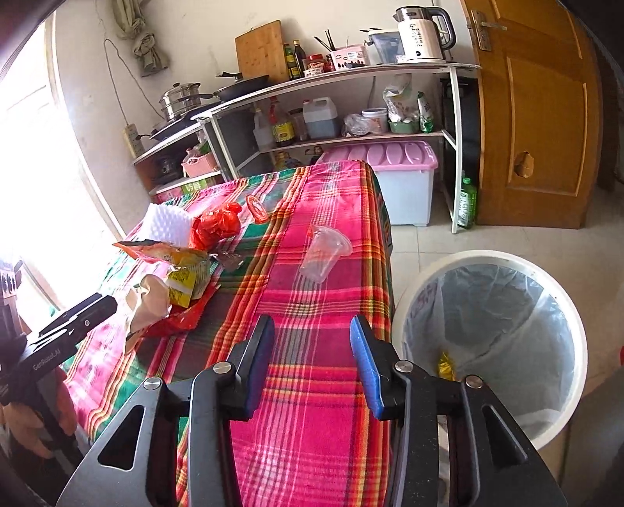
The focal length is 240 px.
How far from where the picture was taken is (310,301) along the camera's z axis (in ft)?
0.705

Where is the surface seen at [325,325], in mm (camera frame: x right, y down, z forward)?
(12, 51, 191)

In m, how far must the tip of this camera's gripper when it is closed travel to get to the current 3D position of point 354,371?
0.056

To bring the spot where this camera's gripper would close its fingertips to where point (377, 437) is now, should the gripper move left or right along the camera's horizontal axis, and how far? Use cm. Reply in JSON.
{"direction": "right", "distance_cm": 4.0}

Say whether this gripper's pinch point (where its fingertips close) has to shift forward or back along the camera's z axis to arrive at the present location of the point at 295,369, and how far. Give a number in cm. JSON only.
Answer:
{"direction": "forward", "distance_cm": 3.6}

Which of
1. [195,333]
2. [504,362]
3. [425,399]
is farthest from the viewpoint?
[504,362]

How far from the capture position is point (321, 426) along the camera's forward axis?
0.423 feet

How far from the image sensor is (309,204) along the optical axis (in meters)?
0.347

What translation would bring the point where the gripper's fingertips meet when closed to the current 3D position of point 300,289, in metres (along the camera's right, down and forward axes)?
(-0.011, -0.010, 0.098)

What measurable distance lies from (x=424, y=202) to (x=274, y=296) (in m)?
0.926

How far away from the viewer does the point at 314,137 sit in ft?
3.721

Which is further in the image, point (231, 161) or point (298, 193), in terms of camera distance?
point (231, 161)

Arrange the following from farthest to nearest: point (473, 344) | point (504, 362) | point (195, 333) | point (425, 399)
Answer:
point (473, 344) > point (504, 362) > point (195, 333) > point (425, 399)

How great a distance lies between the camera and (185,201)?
0.548 meters

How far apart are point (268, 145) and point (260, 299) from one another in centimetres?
120.9

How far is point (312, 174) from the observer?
0.432 meters

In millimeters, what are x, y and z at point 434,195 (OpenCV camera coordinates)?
(686, -371, 1172)

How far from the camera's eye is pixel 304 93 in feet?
3.437

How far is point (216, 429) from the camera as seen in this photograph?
0.050 m

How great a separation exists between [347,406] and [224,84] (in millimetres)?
1656

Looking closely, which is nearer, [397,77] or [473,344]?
[473,344]

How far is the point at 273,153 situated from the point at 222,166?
374 millimetres

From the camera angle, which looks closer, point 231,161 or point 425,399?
point 425,399

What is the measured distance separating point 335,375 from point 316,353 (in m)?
0.024

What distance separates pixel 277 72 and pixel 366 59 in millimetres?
497

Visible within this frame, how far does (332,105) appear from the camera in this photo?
1.002 m

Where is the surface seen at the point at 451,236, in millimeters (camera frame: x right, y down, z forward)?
(629, -115, 935)
